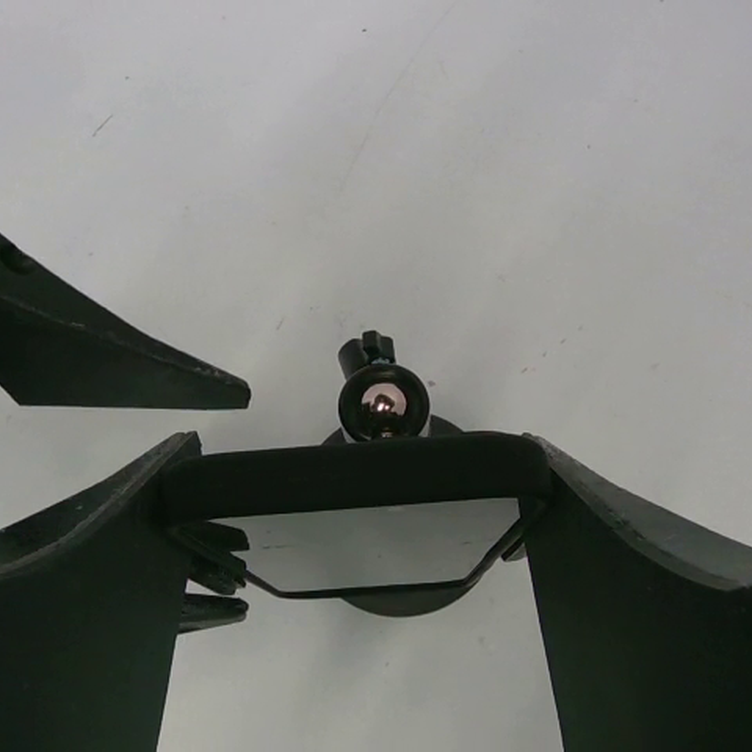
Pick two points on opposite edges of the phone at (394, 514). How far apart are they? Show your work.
Physical size ≈ 6.9 cm
Edge pixels: (183, 532), (544, 503)
Size in the image = √((544 − 183)² + (532 − 503)²) = 362 px
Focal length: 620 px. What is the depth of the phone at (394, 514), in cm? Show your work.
Distance = focal length × physical size / size in the image = 620 × 6.9 / 362 = 11.8 cm
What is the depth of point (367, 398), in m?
0.181
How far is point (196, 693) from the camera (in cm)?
31.2
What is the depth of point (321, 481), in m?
0.110
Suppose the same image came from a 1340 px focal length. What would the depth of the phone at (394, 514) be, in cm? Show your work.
Distance = focal length × physical size / size in the image = 1340 × 6.9 / 362 = 25.5 cm
